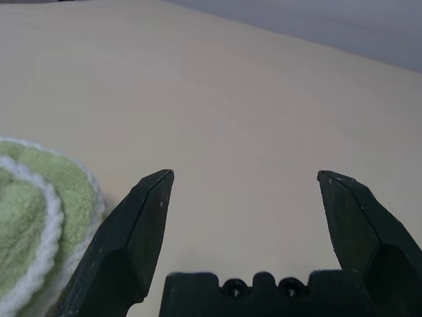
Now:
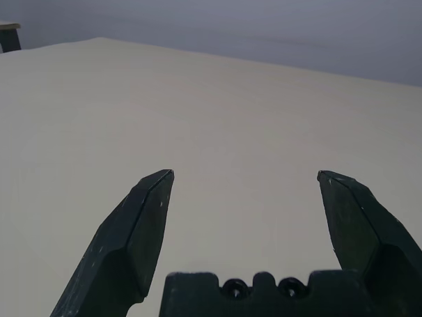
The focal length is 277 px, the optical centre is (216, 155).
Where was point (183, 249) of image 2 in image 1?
[212, 196]
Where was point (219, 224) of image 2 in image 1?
[249, 182]
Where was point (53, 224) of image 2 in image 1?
[97, 148]
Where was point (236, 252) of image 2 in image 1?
[262, 210]
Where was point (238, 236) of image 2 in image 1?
[266, 197]
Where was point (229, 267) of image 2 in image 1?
[253, 222]
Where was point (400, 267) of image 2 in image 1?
on the gripper
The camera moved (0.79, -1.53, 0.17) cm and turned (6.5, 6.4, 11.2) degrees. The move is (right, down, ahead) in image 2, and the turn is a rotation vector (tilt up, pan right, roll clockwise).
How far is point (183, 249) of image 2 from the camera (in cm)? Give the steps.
Match in image 1: (212, 196)
Lens distortion: small
Without the rotation = (212, 196) rotated by (-6.5, -6.4, -11.2) degrees = (192, 232)
Shift in y = 232 − 249 = -17 px
Pixels from centre = 232 − 155 = 77 px
Depth = (focal length × move down − pixels from centre × move ahead) / shift = (277 × (-1.53) − 77 × 0.17) / (-17) = (-423.81 − 13.09) / (-17) = -436.9 / (-17) = 25.7 cm
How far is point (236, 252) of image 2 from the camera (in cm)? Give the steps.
Match in image 1: (262, 210)
Lens distortion: small
Without the rotation = (262, 210) rotated by (-6.5, -6.4, -11.2) degrees = (245, 235)
Shift in y = 235 − 252 = -17 px
Pixels from centre = 235 − 155 = 80 px
Depth = (focal length × move down − pixels from centre × move ahead) / shift = (277 × (-1.53) − 80 × 0.17) / (-17) = (-423.81 − 13.6) / (-17) = -437.41 / (-17) = 25.7 cm
